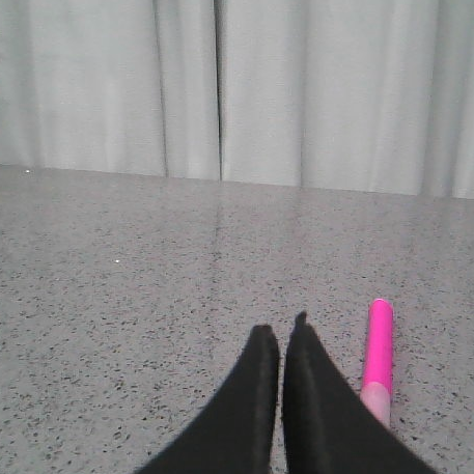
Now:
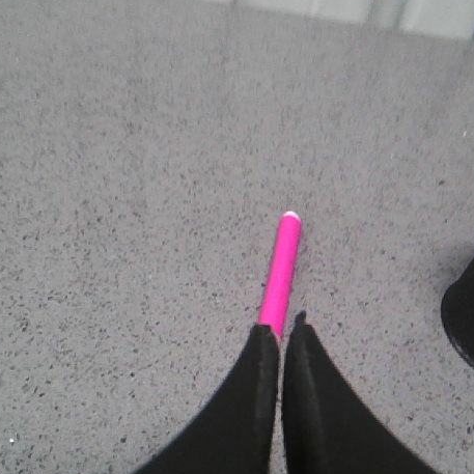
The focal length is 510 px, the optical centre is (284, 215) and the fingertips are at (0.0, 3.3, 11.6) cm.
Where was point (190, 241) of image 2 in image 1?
[280, 327]
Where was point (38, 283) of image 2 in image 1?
[135, 354]
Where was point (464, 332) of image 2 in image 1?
out of view
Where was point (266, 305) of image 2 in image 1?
[367, 376]
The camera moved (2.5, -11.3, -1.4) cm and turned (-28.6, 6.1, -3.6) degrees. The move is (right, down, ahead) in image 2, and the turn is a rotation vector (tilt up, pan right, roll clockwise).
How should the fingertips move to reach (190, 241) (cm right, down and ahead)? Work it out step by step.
Same point in image 1: (280, 327)
Lens distortion: small
With the camera's turn undone = (280, 327) rotated by (28.6, -6.1, 3.6) degrees = (225, 64)
Disparity in y = 64 - 241 = -177 px
Pixels from centre = 64 - 215 = -151 px
Depth = (focal length * move down - pixels from centre * move ahead) / disparity = (510 * (-11.3) - (-151) * (-1.4)) / (-177) = (-5763 - 211.4) / (-177) = -5974.4 / (-177) = 33.8 cm
Right of the camera = (x - centre x) * depth / focal length = (190 - 284) * 33.8 / 510 = -6.2 cm
Down from the camera = (y - centre y) * depth / focal length = (241 - 215) * 33.8 / 510 = 1.7 cm
From the fingertips = (right, down, depth) - fingertips = (-6.2, 1.7, 33.8) - (0.0, 3.3, 11.6) = (-6.2, -1.6, 22.2) cm
Between the fingers? no
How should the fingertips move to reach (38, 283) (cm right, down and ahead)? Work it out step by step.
Same point in image 1: (135, 354)
Lens distortion: small
With the camera's turn undone = (135, 354) rotated by (28.6, -6.1, 3.6) degrees = (73, 82)
Disparity in y = 82 - 283 = -201 px
Pixels from centre = 82 - 215 = -133 px
Depth = (focal length * move down - pixels from centre * move ahead) / disparity = (510 * (-11.3) - (-133) * (-1.4)) / (-201) = (-5763 - 186.2) / (-201) = -5949.2 / (-201) = 29.6 cm
Right of the camera ≈ -14.1 cm
Down from the camera ≈ 3.9 cm
From the fingertips = (right, down, depth) - fingertips = (-14.1, 3.9, 29.6) - (0.0, 3.3, 11.6) = (-14.1, 0.6, 18.0) cm
Between the fingers? no
